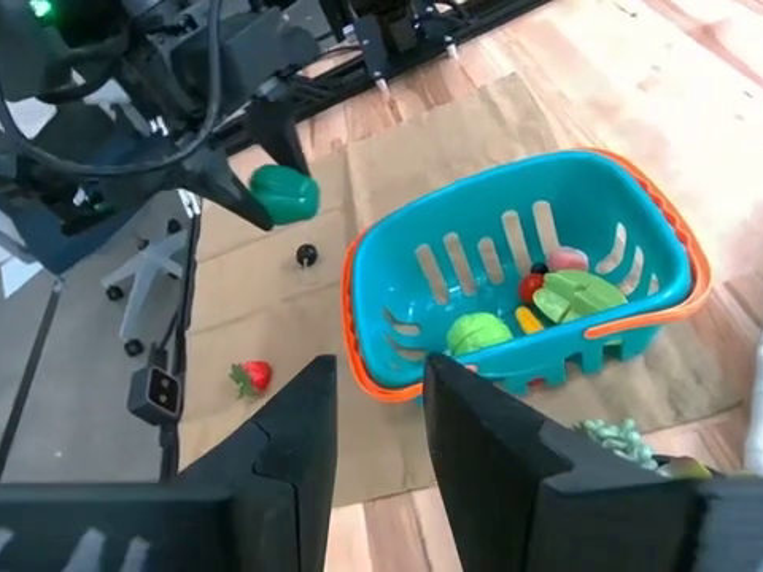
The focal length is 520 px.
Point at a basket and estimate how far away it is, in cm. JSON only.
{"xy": [439, 262], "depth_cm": 47.1}
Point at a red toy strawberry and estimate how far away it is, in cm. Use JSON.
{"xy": [251, 372], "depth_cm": 50.7}
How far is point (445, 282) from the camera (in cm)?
48.2
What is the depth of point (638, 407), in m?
0.36
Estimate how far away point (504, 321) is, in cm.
44.4
